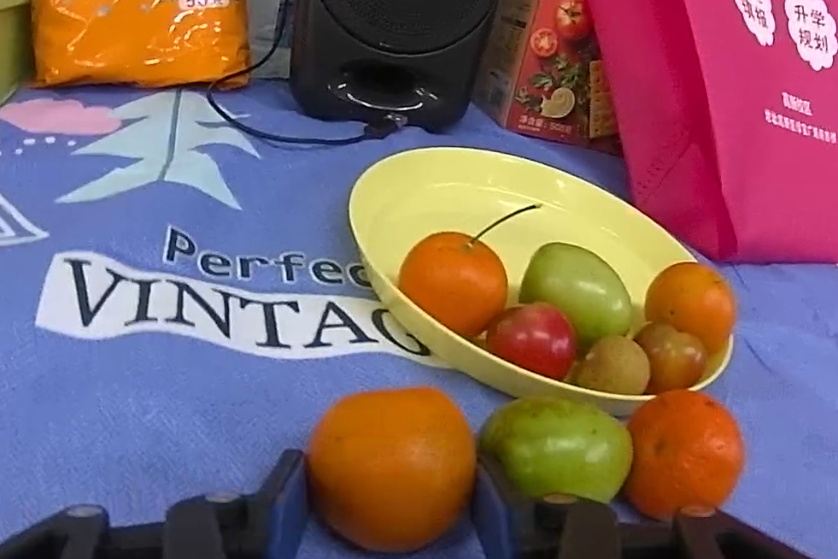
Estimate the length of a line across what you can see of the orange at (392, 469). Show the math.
True span ≈ 3.8 cm
Opposite edges: (386, 391), (399, 552)
Span in the image = √((399 − 386)² + (552 − 391)²) = 162 px
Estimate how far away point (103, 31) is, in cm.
33.5
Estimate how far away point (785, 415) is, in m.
0.241
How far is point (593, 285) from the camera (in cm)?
23.2
